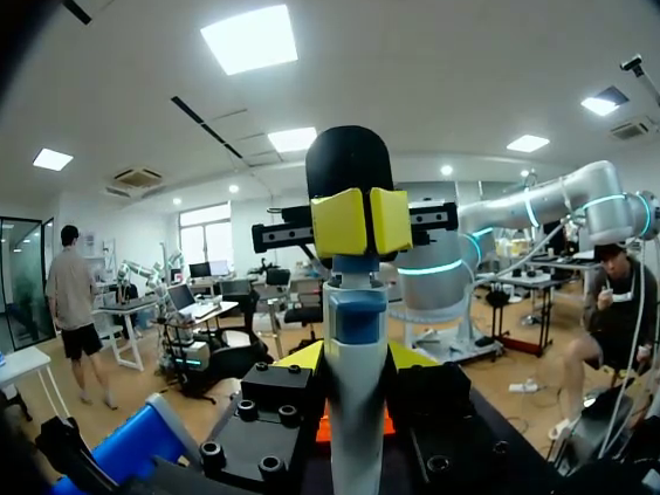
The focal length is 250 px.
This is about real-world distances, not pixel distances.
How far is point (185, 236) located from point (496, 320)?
649.6cm

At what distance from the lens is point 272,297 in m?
2.341

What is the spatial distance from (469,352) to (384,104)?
266.8 cm

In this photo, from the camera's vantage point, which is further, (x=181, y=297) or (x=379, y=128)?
(x=379, y=128)

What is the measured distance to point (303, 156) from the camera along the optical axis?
3.753m

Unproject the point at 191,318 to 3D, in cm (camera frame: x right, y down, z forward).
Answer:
(-109.2, 54.6, 166.7)

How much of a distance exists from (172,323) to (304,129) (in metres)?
2.516

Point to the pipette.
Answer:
(353, 426)

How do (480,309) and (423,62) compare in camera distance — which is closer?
(423,62)

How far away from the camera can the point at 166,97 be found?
1542 millimetres

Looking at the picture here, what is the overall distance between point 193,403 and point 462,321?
2685mm

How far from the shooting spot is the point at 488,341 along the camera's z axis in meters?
1.963

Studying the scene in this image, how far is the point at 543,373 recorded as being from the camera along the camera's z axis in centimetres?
125.4

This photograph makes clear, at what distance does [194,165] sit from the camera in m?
3.271

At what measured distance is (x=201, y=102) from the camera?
71.01 inches

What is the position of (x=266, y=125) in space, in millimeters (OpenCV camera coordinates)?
(-764, -1401, 2571)

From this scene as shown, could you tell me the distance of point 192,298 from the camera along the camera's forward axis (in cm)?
208.4

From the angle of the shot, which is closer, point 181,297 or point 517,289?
point 181,297
